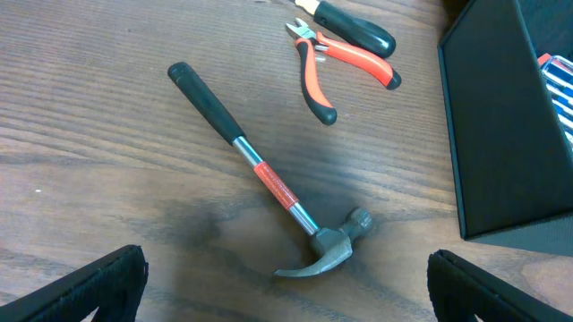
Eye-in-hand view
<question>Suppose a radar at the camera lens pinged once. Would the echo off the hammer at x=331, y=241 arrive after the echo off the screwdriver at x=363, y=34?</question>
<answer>No.</answer>
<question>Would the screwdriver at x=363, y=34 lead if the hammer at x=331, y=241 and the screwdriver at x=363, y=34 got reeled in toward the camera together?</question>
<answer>No.</answer>
